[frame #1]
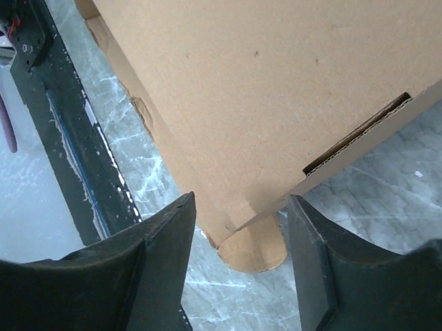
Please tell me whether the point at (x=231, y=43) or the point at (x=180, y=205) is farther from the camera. The point at (x=231, y=43) is the more distant one.
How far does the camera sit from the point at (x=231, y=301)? I'd estimate 0.269 metres.
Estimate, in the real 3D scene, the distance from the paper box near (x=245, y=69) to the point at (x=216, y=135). That's roughly 0.042 metres.
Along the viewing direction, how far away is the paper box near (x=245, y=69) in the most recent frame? The depth is 0.166 metres.
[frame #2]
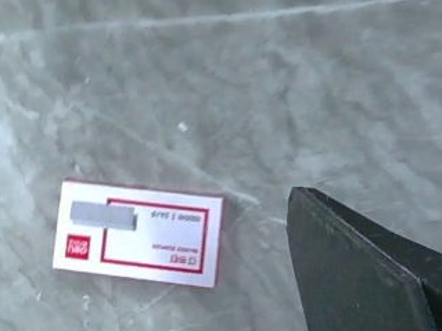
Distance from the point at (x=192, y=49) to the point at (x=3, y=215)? I get 0.113 metres.
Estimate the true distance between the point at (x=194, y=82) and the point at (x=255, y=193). Estimated: 0.056 metres.
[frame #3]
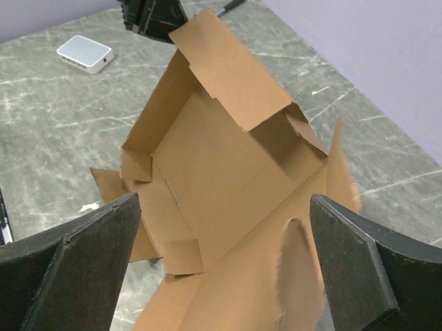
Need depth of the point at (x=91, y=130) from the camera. I'd say 0.594 metres.
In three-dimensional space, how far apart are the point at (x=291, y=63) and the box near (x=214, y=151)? Looks like 0.352 metres.
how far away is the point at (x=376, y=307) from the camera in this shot The camera is 0.077 metres from the point at (x=376, y=307).
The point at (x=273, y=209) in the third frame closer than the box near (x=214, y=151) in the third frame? Yep
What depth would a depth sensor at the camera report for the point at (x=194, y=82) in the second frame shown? It's about 0.270 metres away.
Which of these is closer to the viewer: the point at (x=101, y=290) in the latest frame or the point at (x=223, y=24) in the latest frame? The point at (x=101, y=290) in the latest frame, by the look of it.
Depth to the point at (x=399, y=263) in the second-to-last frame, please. Close to 0.098 metres.
